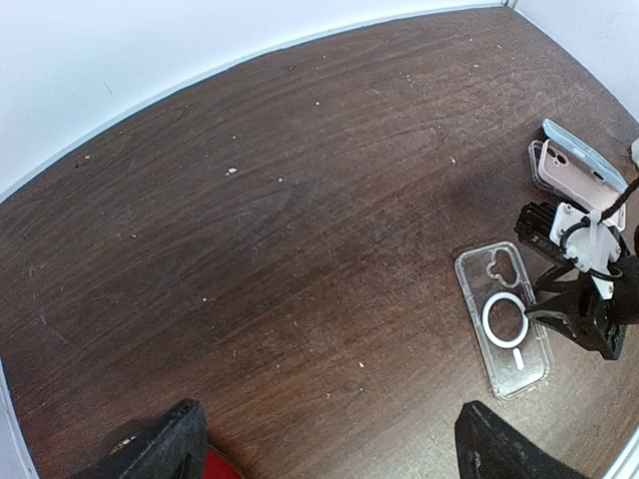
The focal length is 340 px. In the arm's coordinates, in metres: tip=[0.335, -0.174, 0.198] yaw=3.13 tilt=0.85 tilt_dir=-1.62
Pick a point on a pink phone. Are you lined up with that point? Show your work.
Pink phone: at (562, 170)
Where the gripper would land if lowered vertically: (322, 404)
Error right in the image: about 0.307 m
Error up in the image: about 0.254 m
Image right, in the arm's axes = (cos(yaw), sin(yaw)) = (cos(3.13), sin(3.13)) = (-1.000, 0.012)
Image up, in the arm's axes = (-sin(yaw), cos(yaw)) = (-0.012, -1.000)
Move = error right * image right + error up * image up = 0.307 * (-1.000, 0.012) + 0.254 * (-0.012, -1.000) = (-0.310, -0.250) m
New position = tip + move = (0.335, -0.174) + (-0.310, -0.250) = (0.025, -0.424) m
Distance to move = sqrt((-0.310)^2 + (-0.250)^2) = 0.398 m
Lined up (within 0.02 m)? 0.398 >= 0.02, so no
